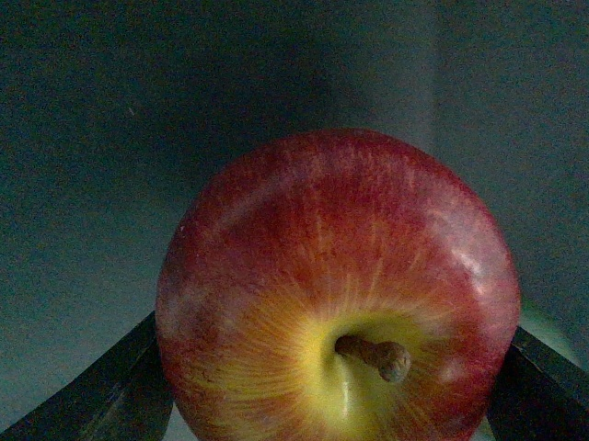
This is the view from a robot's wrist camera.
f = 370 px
<question>Can you tell if the point at 225,299 is more than 3 centimetres away from the camera?</question>
<answer>yes</answer>
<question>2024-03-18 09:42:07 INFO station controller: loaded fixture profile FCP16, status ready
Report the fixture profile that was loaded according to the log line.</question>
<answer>The loaded fixture profile was FCP16.</answer>
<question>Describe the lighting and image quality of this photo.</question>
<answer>dim and grainy</answer>
<question>Estimate how far the red apple seen at 336,295 lies from the point at 252,205 in the physical scene. Answer in a sentence.</question>
<answer>It comes to 2.1 centimetres.</answer>
<question>What distance is the red apple seen at 336,295 from the camera at? Tell me briefly.</question>
<answer>6.3 centimetres or so.</answer>
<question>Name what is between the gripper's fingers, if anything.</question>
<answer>a red and yellow apple</answer>
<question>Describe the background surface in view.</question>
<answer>a plain, dark blue-grey surface</answer>
